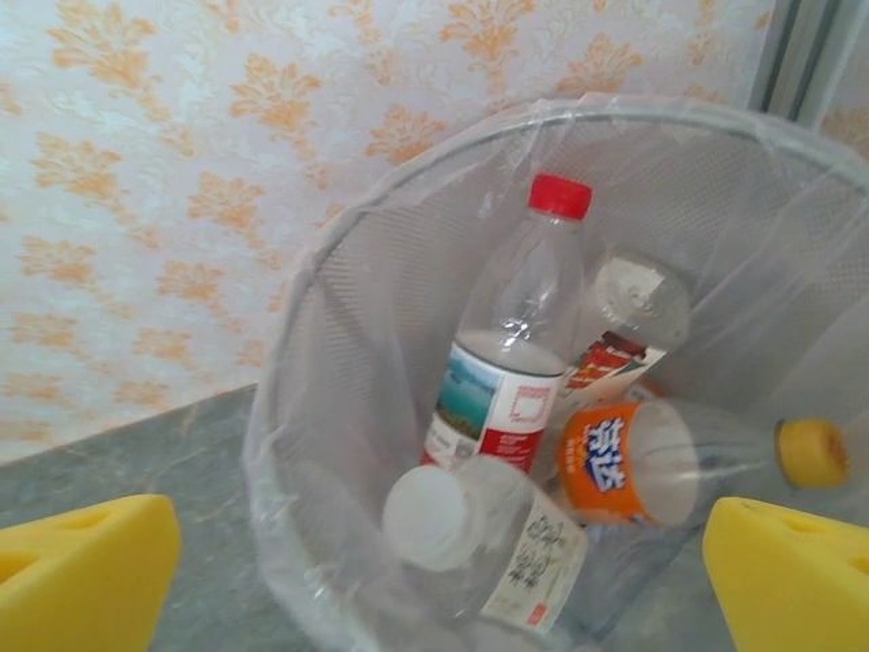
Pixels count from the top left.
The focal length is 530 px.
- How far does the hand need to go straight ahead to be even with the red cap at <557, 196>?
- Looks like 21.4 cm.
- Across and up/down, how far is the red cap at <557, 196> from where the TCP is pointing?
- Roughly 6.2 cm to the right and 0.9 cm up.
